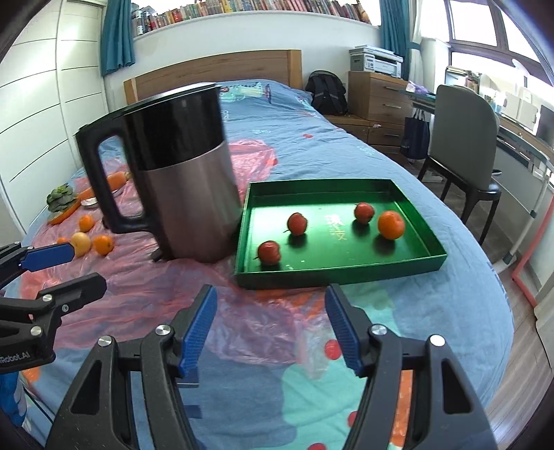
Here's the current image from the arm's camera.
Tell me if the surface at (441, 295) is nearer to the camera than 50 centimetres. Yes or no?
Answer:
yes
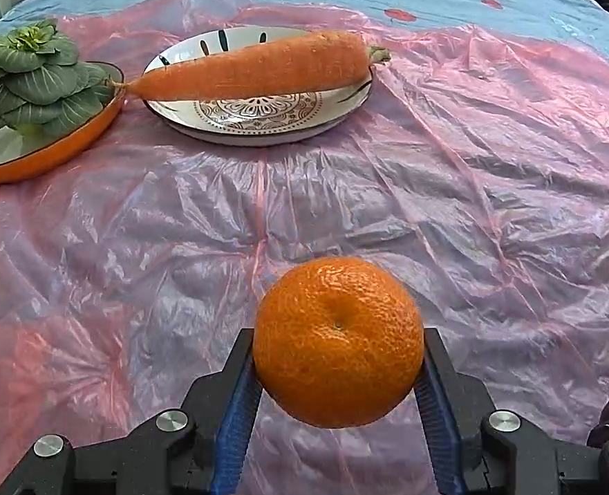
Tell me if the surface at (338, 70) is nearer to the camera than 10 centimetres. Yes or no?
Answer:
no
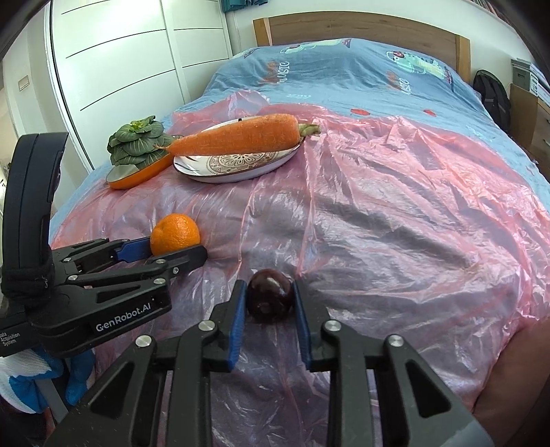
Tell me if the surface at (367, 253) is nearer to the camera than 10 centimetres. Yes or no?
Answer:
no
